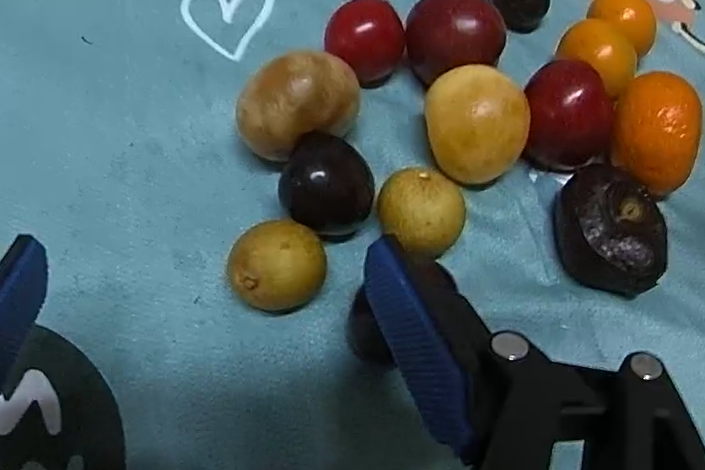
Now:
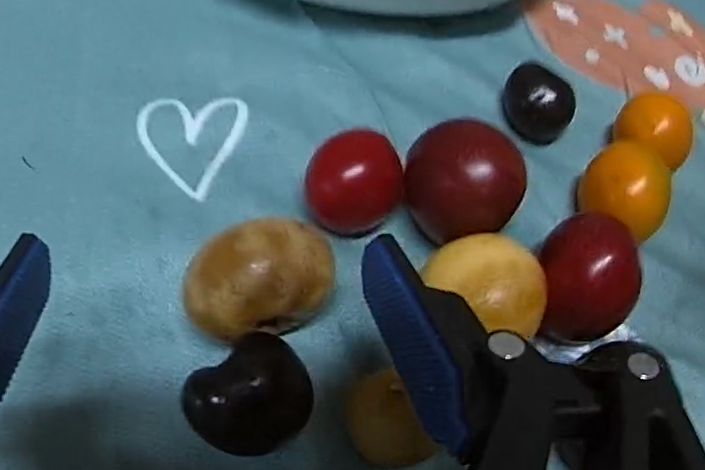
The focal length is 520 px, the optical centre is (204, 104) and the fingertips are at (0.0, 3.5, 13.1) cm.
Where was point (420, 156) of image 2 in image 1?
[417, 18]
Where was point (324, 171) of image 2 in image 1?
[340, 29]
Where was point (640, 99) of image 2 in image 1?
out of view
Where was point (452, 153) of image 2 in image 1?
[444, 12]
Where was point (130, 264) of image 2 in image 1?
[182, 106]
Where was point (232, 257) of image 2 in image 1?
[286, 76]
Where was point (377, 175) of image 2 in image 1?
[383, 30]
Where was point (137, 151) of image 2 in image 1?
[181, 27]
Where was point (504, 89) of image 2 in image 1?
out of view
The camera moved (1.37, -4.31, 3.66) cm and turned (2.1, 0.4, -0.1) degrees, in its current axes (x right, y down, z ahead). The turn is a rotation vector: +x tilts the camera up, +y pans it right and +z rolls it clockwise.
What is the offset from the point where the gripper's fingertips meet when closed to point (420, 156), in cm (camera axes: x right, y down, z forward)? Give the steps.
In image 1: (417, 18)
Lens distortion: too large to triangulate
Depth: about 14.9 cm
Right of the camera: about 6.6 cm
Down from the camera: about 1.6 cm
From the fingertips = (right, down, depth) - fingertips = (6.6, 1.6, 14.9) - (0.0, 3.5, 13.1) = (6.6, -1.9, 1.8) cm
Between the fingers? no
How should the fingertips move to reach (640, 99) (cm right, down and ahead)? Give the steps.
In image 1: out of view, so can't triangulate
Depth: about 15.5 cm
Right of the camera: about 17.7 cm
Down from the camera: about -0.2 cm
From the fingertips = (right, down, depth) - fingertips = (17.7, -0.2, 15.5) - (0.0, 3.5, 13.1) = (17.7, -3.7, 2.4) cm
Between the fingers? no
